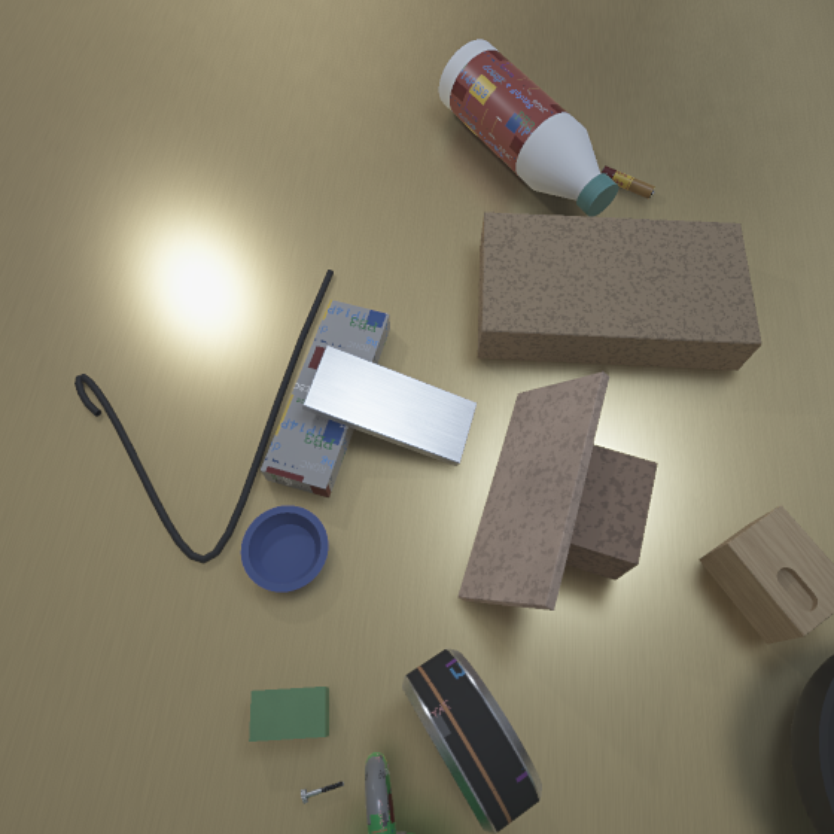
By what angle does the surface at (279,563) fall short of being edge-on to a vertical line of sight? around 90°
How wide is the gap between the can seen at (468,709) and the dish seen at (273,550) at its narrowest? around 8.4 cm
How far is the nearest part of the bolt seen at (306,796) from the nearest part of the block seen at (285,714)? around 2.3 cm
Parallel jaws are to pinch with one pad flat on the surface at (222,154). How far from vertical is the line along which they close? around 0°
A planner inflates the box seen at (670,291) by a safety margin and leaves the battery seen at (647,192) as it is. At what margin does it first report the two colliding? around 5.1 cm
